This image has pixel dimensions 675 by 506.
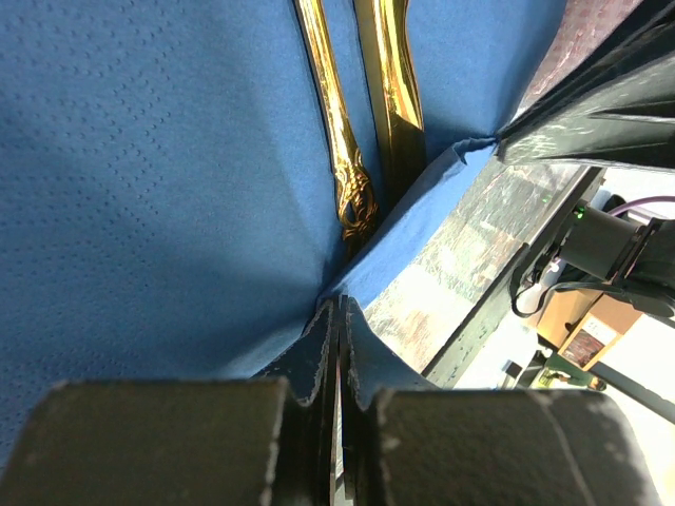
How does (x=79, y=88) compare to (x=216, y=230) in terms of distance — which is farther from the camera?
(x=216, y=230)

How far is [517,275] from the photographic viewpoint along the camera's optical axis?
39.3 centimetres

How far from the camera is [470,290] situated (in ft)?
1.000

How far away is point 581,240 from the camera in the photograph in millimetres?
414

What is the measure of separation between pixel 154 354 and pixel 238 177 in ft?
0.153

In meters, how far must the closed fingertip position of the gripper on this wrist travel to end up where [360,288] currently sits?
0.010

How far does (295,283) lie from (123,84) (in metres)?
0.074

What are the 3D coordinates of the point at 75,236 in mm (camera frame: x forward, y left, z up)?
(71, 46, 3)

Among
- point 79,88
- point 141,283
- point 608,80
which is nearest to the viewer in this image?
point 79,88

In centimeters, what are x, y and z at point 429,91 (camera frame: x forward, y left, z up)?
(13.0, -2.7, 5.2)

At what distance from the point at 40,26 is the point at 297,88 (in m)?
0.047

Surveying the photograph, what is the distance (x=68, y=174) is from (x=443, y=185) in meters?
0.111

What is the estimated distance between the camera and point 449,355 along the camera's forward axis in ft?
1.176

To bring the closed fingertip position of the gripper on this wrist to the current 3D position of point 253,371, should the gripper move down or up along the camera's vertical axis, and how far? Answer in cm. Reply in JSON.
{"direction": "down", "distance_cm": 1.9}

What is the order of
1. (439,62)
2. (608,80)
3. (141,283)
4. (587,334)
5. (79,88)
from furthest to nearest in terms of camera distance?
(587,334), (608,80), (439,62), (141,283), (79,88)

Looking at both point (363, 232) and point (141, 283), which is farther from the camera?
point (363, 232)

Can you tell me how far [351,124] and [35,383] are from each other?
90 millimetres

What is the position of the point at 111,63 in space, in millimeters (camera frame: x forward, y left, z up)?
(62, 35, 29)

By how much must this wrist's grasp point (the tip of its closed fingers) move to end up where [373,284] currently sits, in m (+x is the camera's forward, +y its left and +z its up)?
(0.008, -0.013, 0.007)

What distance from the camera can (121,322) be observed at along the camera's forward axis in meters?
0.086

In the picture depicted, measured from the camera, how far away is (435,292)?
0.786 ft

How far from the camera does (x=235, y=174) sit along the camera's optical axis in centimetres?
8.9

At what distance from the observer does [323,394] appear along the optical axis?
2.97 inches

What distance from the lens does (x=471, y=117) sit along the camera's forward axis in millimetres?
159

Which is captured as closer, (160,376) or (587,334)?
(160,376)

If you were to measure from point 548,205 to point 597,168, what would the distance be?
0.126 metres

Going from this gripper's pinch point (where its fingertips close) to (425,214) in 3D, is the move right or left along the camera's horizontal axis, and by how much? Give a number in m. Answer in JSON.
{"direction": "right", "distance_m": 0.032}
